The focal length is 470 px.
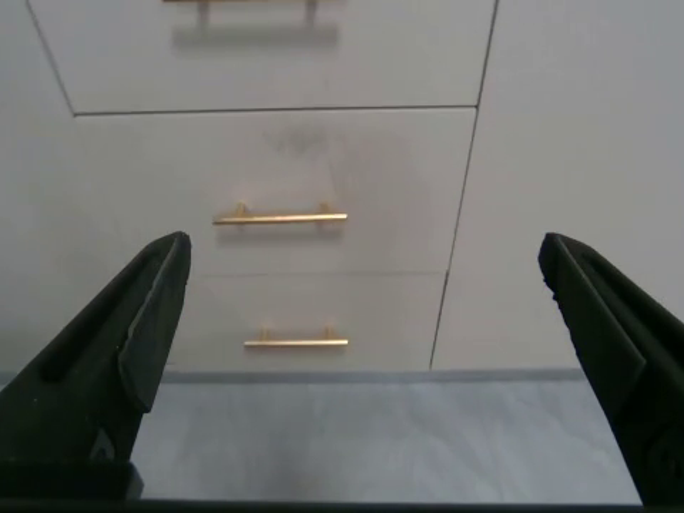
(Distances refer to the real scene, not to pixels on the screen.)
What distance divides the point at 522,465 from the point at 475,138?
21.29 inches

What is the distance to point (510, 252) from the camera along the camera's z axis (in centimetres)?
61.3

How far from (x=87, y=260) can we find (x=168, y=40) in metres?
0.331

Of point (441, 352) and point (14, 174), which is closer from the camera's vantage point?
point (14, 174)

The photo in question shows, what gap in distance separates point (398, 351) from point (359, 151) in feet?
1.265

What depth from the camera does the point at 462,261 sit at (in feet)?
2.034

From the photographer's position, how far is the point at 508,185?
1.765ft

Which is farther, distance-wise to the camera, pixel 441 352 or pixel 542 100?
pixel 441 352

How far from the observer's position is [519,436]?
77.2cm

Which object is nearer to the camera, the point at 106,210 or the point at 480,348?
the point at 106,210

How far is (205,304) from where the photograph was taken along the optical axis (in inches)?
26.30

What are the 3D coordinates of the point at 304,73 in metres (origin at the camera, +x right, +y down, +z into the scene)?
(-0.036, -0.173, 0.436)

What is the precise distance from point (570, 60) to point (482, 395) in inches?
22.65

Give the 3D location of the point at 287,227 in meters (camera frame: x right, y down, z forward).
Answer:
(-0.068, -0.036, 0.565)

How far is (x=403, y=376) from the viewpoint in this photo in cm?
82.8

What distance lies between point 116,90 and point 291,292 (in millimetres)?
333

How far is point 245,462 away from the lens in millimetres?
759

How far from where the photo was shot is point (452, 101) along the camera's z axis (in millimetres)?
462

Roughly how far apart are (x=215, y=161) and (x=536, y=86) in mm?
335

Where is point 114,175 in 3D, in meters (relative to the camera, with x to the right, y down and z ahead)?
(-0.252, -0.089, 0.507)

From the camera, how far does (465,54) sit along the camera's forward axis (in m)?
0.429
